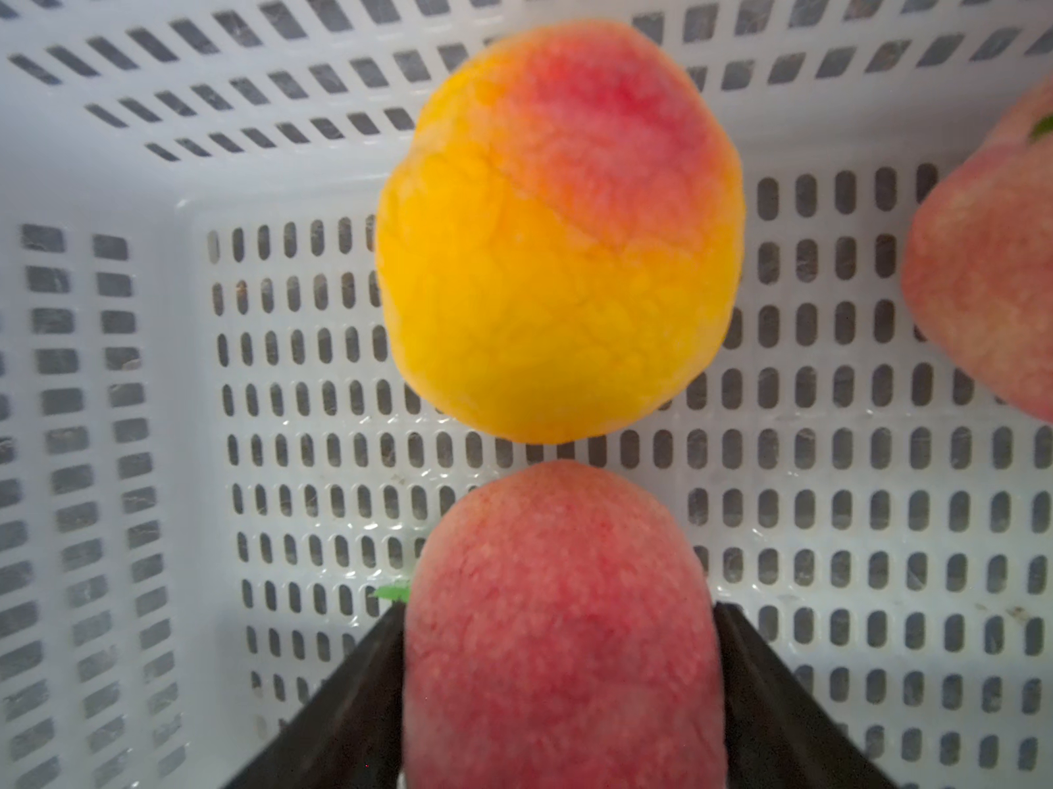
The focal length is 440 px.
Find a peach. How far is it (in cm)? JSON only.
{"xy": [563, 686], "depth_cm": 7.0}
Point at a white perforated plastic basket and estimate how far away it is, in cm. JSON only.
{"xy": [191, 469], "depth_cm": 14.9}
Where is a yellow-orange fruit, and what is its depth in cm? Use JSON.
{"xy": [563, 209], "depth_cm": 6.0}
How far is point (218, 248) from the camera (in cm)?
14.4
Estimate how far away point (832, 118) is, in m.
0.11
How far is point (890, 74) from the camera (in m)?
0.10
